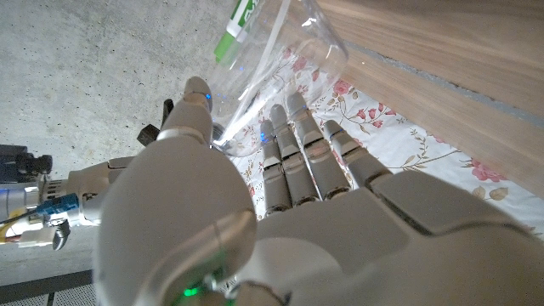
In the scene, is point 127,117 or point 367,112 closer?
point 367,112

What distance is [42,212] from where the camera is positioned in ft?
0.60

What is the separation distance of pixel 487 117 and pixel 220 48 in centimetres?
29.2

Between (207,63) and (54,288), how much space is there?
52.84 inches

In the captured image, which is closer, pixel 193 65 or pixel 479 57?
pixel 479 57

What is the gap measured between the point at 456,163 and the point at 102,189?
594 millimetres

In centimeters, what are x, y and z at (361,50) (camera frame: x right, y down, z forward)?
(13.9, -14.7, 28.1)

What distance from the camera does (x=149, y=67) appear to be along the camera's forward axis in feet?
2.21

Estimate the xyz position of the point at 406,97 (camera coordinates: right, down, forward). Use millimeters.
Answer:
(235, -94, 320)

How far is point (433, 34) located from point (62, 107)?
0.94m

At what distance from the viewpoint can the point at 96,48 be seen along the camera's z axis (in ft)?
1.91

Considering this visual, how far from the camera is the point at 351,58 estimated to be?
34.3 cm

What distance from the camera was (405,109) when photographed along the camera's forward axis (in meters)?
0.38

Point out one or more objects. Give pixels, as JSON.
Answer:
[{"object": "clear bottle", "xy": [275, 55]}]

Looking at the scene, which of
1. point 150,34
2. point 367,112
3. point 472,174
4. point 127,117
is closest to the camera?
point 472,174

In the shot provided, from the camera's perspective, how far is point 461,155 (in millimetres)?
379

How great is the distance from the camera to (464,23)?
0.413 feet

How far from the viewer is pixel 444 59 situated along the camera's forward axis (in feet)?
0.56
